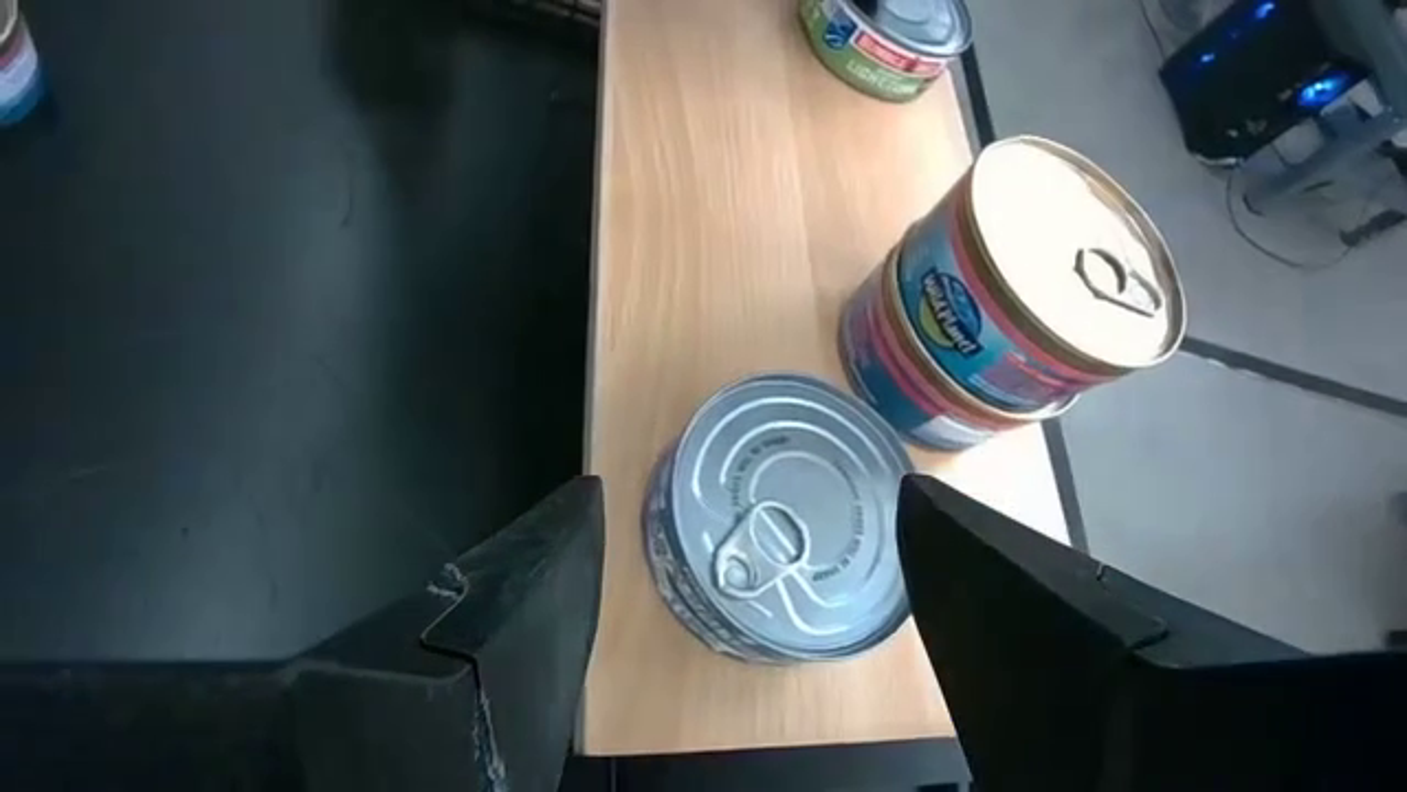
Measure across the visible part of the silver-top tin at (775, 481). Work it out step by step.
Actual size ≈ 8.3 cm
Edge pixels: (774, 375), (778, 660)
Apparent size = √((778 - 774)² + (660 - 375)²) = 285 px
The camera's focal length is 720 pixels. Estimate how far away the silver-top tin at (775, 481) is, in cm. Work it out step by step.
Depth = focal length × actual size / apparent size = 720 × 8.3 / 285 = 21.0 cm
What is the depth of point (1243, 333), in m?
2.21
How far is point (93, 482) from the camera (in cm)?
29.4
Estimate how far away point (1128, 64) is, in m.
2.70
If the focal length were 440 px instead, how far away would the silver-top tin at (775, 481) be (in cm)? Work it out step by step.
Depth = focal length × actual size / apparent size = 440 × 8.3 / 285 = 12.8 cm
